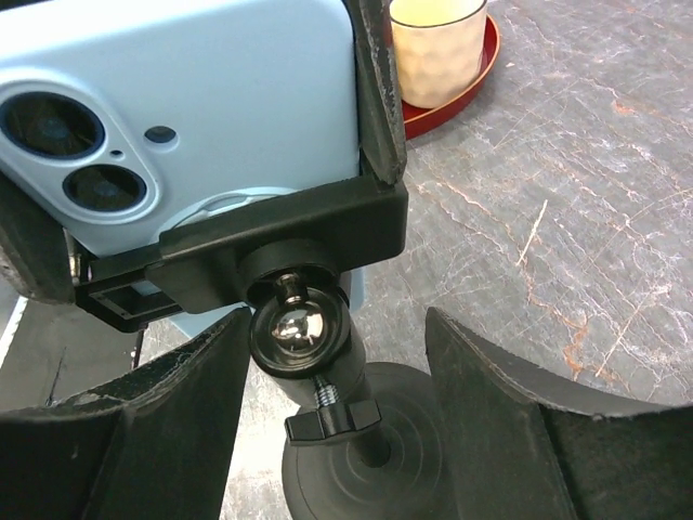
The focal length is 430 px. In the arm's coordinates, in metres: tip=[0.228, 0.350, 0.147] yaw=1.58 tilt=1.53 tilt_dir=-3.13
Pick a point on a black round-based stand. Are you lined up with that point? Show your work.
Black round-based stand: at (328, 482)
Where the gripper would land if it went straight down: (339, 320)
Error right in the image ≈ -0.022 m
Error up in the image ≈ -0.033 m
Image right, in the arm's axes = (cos(yaw), sin(yaw)) = (cos(1.58), sin(1.58)) = (-0.009, 1.000)
Image up, in the arm's axes = (-sin(yaw), cos(yaw)) = (-1.000, -0.009)
Move = error right · image right + error up · image up = -0.022 · (-0.009, 1.000) + (-0.033) · (-1.000, -0.009) = (0.033, -0.022) m
Target = tip + move = (0.228, 0.350) + (0.033, -0.022) = (0.261, 0.328) m
Length of the move = √(0.033² + (-0.022)²) = 0.040 m
Lined up (within 0.02 m)? 0.040 ≥ 0.02, so no
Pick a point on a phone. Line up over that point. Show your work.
Phone: at (155, 116)
Where the gripper would land if it went straight down: (339, 320)
Error right in the image ≈ -0.021 m
Error up in the image ≈ -0.004 m
Image right, in the arm's axes = (cos(yaw), sin(yaw)) = (cos(1.58), sin(1.58)) = (-0.009, 1.000)
Image up, in the arm's axes = (-sin(yaw), cos(yaw)) = (-1.000, -0.009)
Move = error right · image right + error up · image up = -0.021 · (-0.009, 1.000) + (-0.004) · (-1.000, -0.009) = (0.004, -0.021) m
Target = tip + move = (0.228, 0.350) + (0.004, -0.021) = (0.232, 0.329) m
Length of the move = √(0.004² + (-0.021)²) = 0.021 m
Lined up before the move (within 0.02 m)? 0.021 ≥ 0.02, so no
